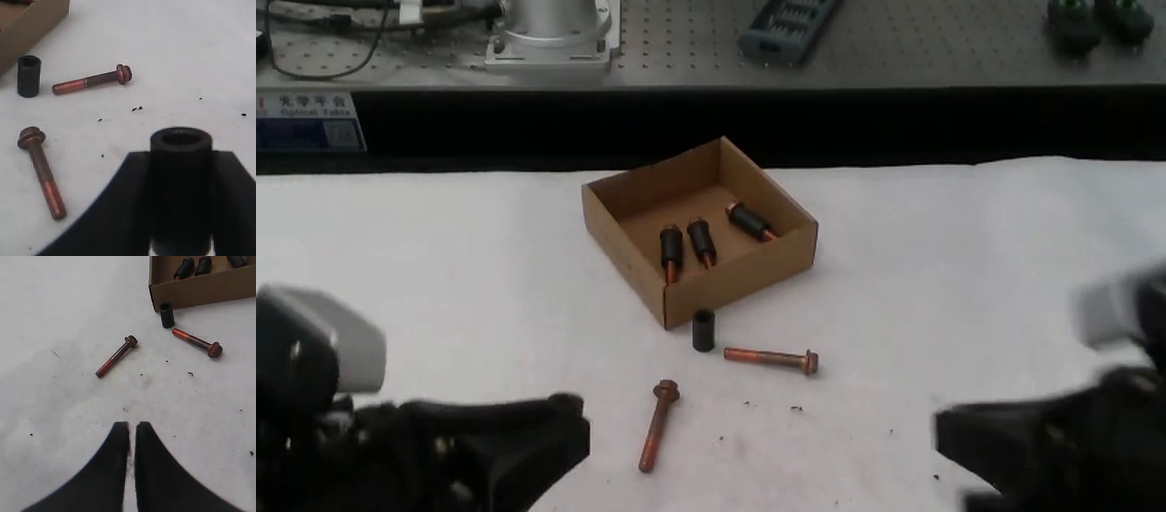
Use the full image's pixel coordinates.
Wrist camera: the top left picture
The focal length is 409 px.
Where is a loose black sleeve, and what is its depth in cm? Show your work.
Position in the image: (28, 75)
Endpoints: (28, 97), (29, 55)
Span in pixels = sqrt((29 - 28)^2 + (97 - 55)^2) = 42 px
Actual span ≈ 3.6 cm
Distance = focal length * actual span / span in pixels = 409 * 3.6 / 42 = 35.1 cm
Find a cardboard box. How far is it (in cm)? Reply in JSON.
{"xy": [8, 48], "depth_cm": 35.2}
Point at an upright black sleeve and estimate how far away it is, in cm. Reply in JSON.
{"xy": [181, 216], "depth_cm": 10.4}
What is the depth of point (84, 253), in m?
0.07
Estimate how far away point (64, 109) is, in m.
0.35
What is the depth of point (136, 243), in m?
0.09
